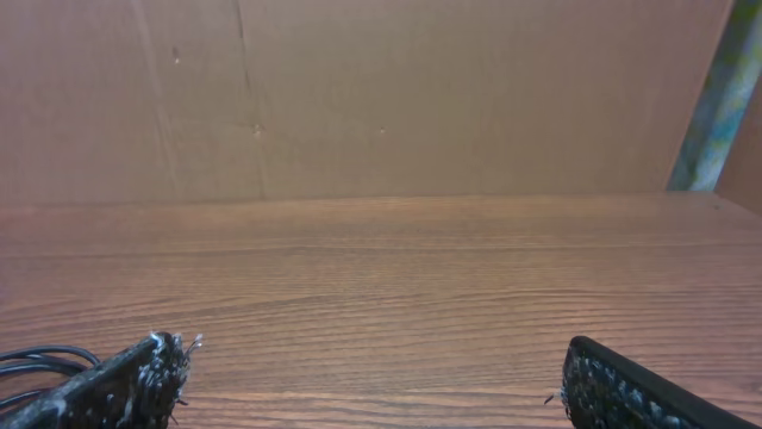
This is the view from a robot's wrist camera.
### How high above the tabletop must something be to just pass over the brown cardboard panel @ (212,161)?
11.9 cm.

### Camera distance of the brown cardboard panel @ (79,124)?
58.8 cm.

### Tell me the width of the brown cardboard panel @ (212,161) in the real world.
13.4 cm.

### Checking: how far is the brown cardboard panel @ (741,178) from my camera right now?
58.7 cm.

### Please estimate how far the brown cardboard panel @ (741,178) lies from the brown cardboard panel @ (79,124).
102.0 cm.

